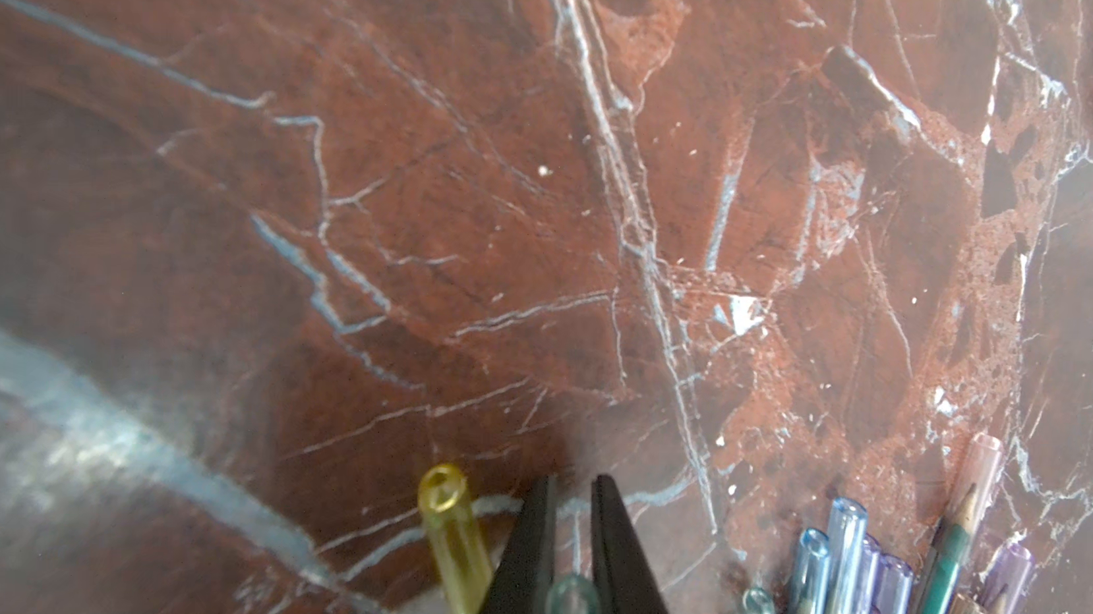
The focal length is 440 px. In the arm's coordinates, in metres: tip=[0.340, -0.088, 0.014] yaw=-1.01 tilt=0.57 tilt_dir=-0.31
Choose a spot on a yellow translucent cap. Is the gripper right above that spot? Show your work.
Yellow translucent cap: pixel (452, 528)
Going straight down, the gripper lands at: (564, 488)
Gap right in the picture ≈ -0.025 m
Gap up in the picture ≈ 0.003 m
Picture right, in the arm's axes = (cos(yaw), sin(yaw)) = (cos(-1.01), sin(-1.01)) = (0.532, -0.847)
Picture up, in the arm's axes = (-sin(yaw), cos(yaw)) = (0.847, 0.532)
Move = gap right · picture right + gap up · picture up = -0.025 · (0.532, -0.847) + 0.003 · (0.847, 0.532) = (-0.011, 0.023) m
Target = tip + move = (0.340, -0.088) + (-0.011, 0.023) = (0.329, -0.065) m
Length of the move = √((-0.011)² + 0.023²) = 0.025 m
Lined up (within 0.02 m)? 0.025 ≥ 0.02, so no
